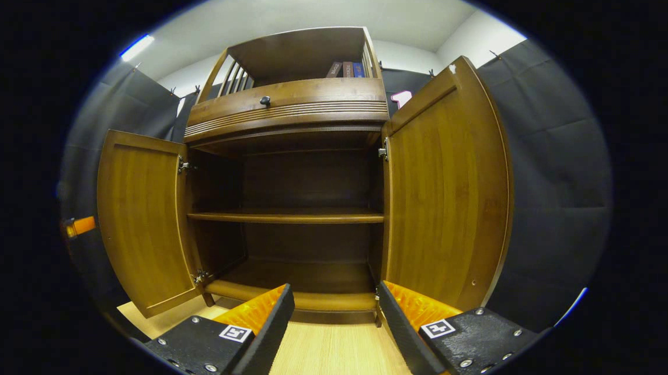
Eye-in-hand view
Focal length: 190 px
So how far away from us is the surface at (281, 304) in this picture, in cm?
10.7 centimetres.
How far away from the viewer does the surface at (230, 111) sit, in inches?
16.7 inches.
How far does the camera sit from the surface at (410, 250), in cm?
27.0 centimetres.
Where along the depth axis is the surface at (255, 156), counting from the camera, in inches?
30.4 inches.
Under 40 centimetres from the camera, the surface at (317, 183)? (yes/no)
No.
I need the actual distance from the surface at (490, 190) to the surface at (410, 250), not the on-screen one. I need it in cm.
19.4 centimetres.
